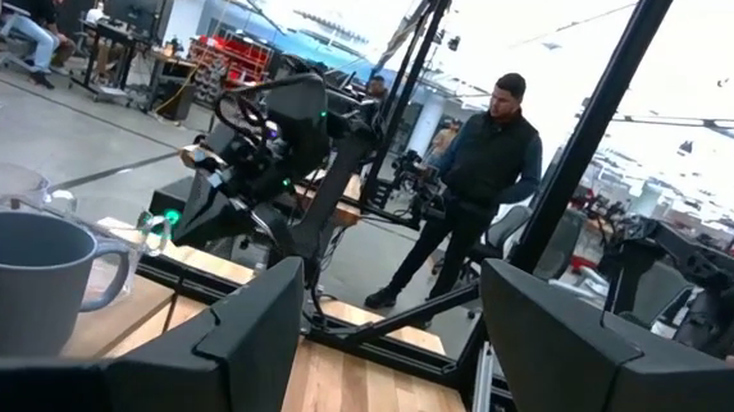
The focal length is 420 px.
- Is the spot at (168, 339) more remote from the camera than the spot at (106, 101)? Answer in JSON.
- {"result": false}
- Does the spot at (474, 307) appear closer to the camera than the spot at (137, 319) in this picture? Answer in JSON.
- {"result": false}
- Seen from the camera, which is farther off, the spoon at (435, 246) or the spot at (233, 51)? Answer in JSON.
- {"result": null}
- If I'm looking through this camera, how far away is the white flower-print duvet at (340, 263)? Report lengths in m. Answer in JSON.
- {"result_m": null}
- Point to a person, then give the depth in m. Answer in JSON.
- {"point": [487, 192], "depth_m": 2.74}
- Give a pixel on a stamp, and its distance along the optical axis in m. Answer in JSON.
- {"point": null, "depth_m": null}
